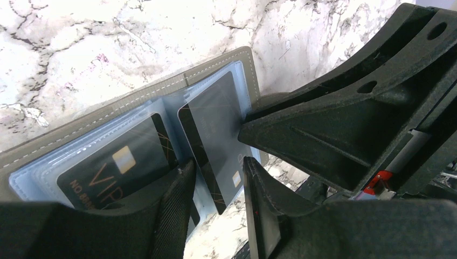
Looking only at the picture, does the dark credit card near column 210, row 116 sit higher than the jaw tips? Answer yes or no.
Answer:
yes
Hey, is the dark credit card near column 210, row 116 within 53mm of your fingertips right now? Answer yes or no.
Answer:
yes
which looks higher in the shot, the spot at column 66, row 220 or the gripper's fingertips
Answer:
the gripper's fingertips
